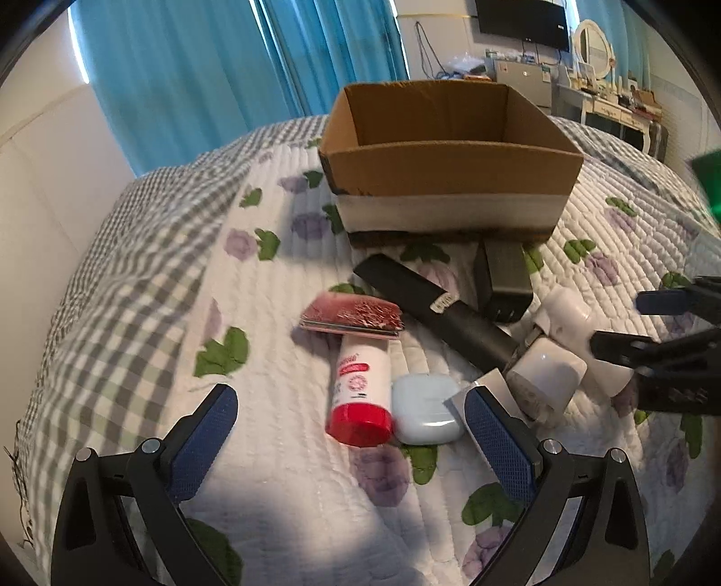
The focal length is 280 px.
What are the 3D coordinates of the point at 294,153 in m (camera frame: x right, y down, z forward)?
(-0.091, -0.248, 0.389)

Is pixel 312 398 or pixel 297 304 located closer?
pixel 312 398

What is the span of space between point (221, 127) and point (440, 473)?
149.0 cm

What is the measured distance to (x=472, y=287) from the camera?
0.226 m

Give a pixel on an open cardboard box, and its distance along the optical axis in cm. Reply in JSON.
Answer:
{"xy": [450, 171], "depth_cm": 17.5}

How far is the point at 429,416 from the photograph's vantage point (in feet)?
0.494

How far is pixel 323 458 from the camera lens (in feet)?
0.423

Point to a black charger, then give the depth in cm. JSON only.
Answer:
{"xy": [502, 279], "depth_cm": 18.7}

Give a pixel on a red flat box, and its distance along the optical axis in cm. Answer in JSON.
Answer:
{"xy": [351, 315], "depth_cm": 18.1}

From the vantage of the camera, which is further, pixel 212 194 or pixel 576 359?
pixel 212 194

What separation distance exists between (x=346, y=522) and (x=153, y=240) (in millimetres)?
248

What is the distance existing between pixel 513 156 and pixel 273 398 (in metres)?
0.227

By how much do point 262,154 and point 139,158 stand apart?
742mm

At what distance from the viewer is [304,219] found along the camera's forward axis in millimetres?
286

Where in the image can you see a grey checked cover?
(112, 270)

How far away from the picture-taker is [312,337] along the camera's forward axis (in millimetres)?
203

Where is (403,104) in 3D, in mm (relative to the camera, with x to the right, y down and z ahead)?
(66, -253, 272)

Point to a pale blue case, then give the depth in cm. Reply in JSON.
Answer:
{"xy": [424, 408], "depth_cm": 15.4}

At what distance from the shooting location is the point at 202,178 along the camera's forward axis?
1.248 feet

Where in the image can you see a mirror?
[595, 45]

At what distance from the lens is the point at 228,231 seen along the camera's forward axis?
0.238m

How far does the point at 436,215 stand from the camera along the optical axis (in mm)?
214

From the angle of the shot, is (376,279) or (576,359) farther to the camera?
(376,279)
